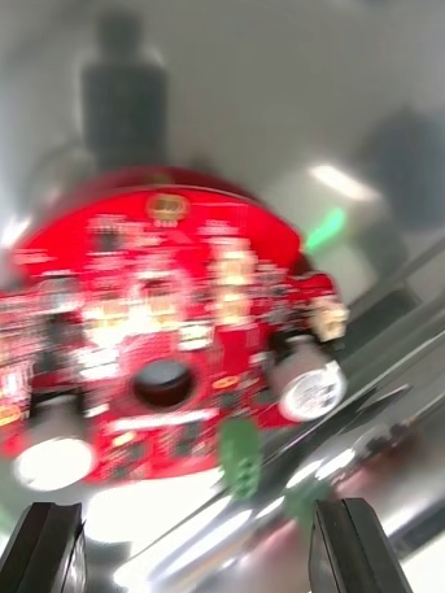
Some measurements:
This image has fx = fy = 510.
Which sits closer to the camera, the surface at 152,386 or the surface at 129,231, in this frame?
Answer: the surface at 129,231
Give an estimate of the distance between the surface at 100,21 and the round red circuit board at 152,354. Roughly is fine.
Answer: ~8 cm
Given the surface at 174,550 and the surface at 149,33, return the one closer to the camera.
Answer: the surface at 149,33
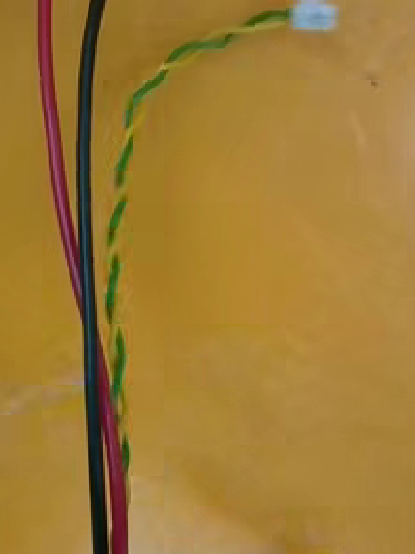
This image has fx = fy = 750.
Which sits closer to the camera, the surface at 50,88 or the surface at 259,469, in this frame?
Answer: the surface at 50,88
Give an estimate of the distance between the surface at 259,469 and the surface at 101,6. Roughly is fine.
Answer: ~9 cm
